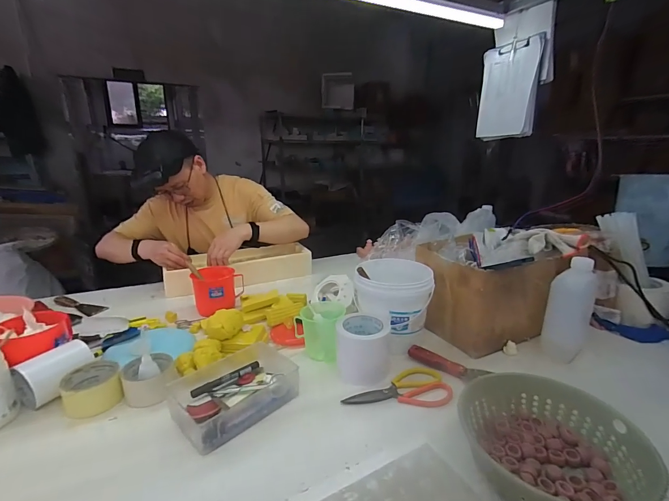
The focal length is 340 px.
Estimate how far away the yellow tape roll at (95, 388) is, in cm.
61.8
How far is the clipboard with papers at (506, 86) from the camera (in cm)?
121.6
